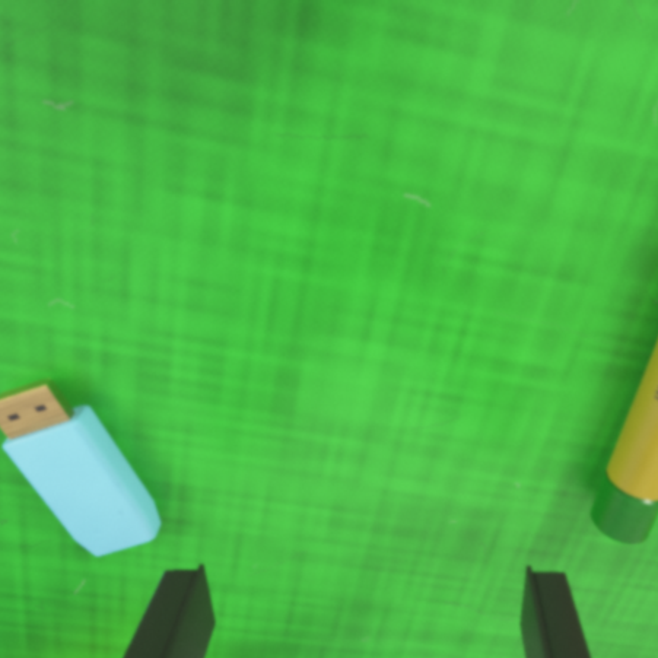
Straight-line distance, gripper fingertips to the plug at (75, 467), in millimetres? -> It measures 67 millimetres.
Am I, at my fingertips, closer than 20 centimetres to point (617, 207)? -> Yep.
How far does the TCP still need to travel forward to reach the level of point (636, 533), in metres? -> Approximately 0.019 metres.
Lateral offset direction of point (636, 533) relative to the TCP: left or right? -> Looks like right.
